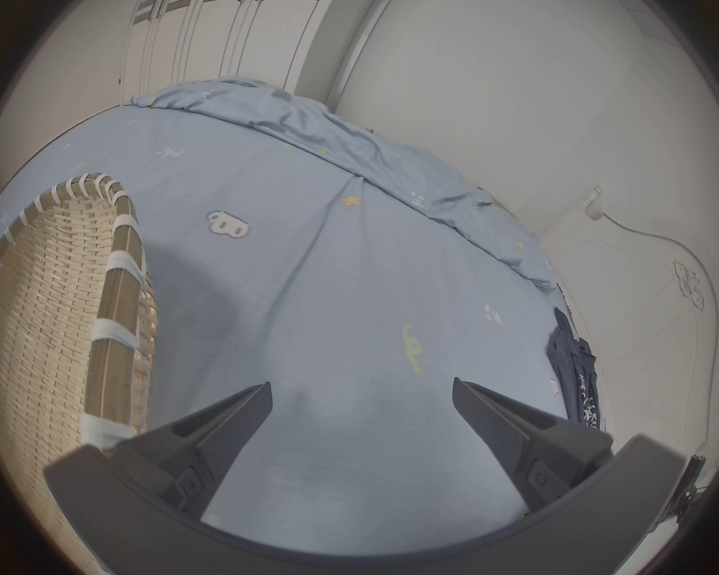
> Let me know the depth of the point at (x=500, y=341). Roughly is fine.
27 centimetres
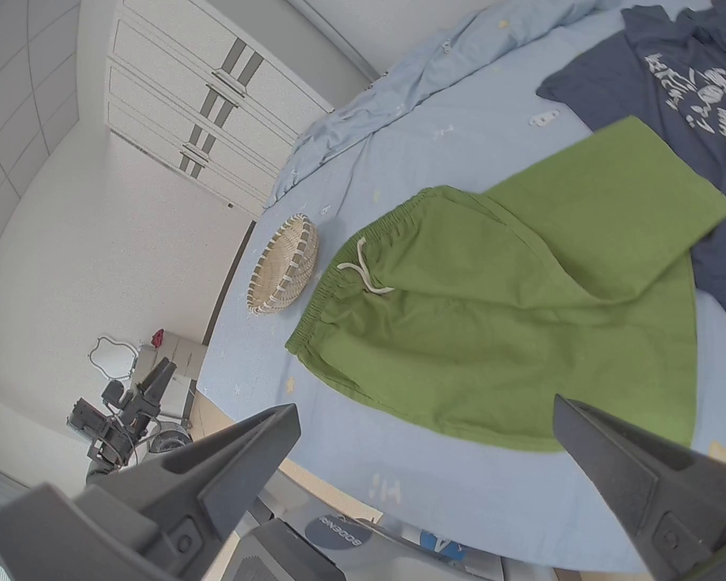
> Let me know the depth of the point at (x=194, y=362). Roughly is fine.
295 centimetres
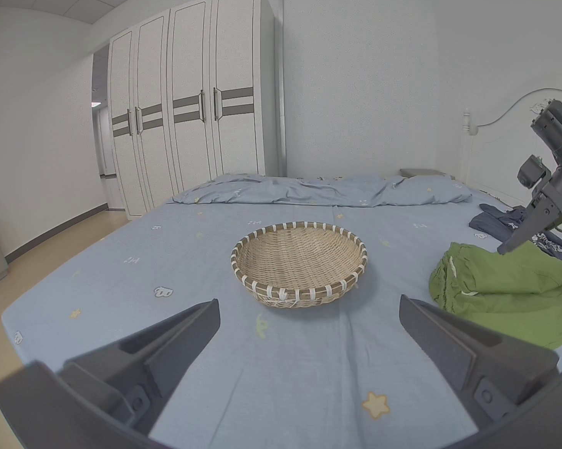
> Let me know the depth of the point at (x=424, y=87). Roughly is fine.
131 centimetres
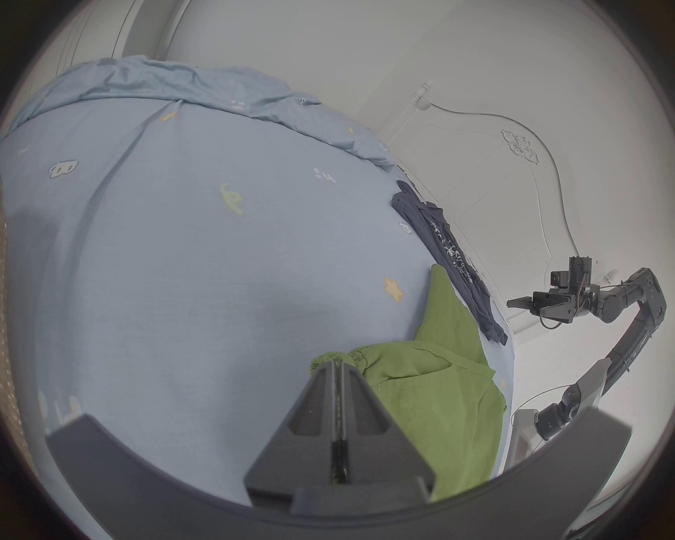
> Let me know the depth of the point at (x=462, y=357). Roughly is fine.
24 centimetres
